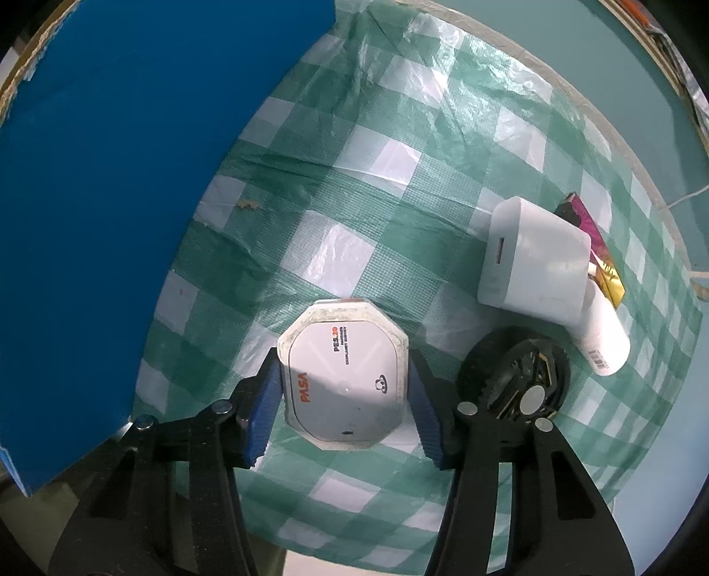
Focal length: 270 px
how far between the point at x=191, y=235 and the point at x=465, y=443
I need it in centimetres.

About 13.1 cm apart.

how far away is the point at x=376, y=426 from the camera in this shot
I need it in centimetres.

10.3 cm, roughly.

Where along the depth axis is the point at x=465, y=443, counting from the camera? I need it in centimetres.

It's roughly 6.1 cm from the lens.

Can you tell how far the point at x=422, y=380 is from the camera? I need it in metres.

0.089 m.

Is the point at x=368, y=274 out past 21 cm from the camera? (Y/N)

N.

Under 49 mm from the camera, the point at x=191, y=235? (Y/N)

N.

